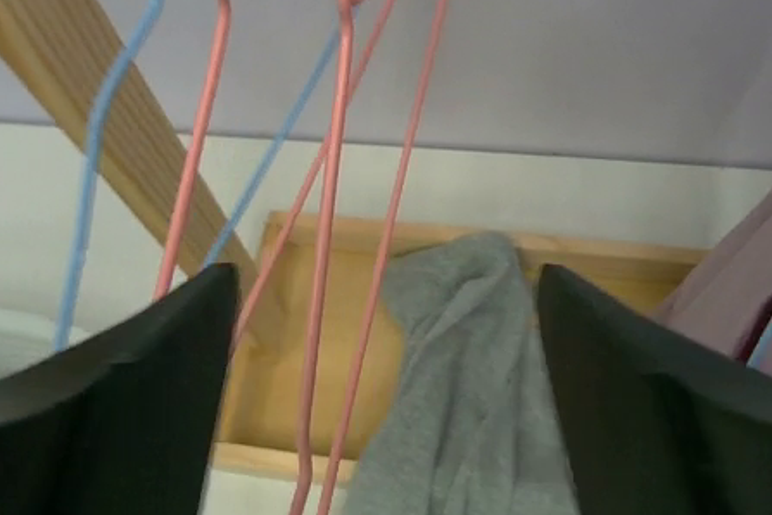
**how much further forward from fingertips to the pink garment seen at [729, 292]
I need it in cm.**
11.4 cm

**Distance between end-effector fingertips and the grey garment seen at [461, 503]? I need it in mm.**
419 mm

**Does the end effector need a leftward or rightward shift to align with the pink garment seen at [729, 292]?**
Right

